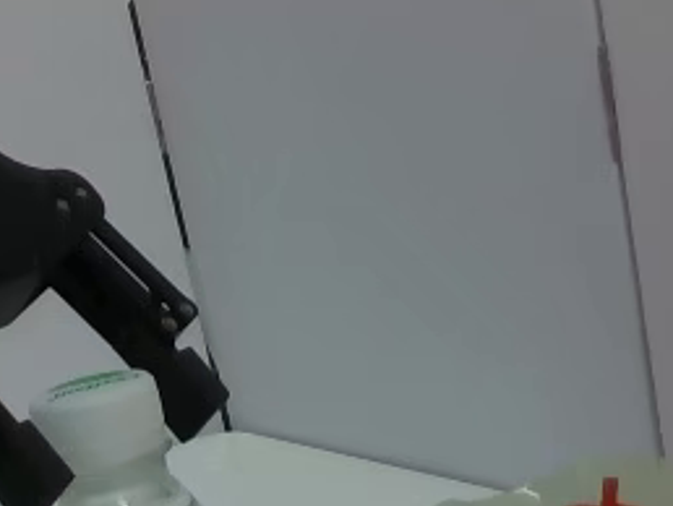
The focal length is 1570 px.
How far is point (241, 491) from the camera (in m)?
0.908
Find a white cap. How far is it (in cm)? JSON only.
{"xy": [95, 402], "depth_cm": 38.0}
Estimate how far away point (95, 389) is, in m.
0.385
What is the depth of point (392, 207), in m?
0.808
